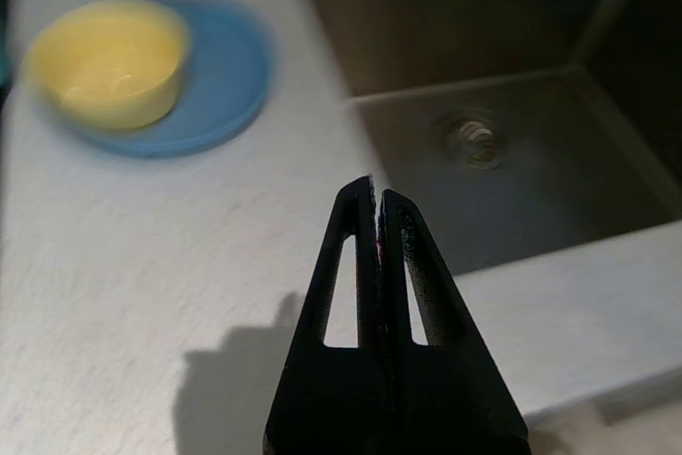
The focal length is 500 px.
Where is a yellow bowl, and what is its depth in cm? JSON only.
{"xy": [108, 53], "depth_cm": 43.7}
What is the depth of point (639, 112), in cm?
72.3
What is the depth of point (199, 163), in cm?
40.4
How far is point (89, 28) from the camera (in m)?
0.43
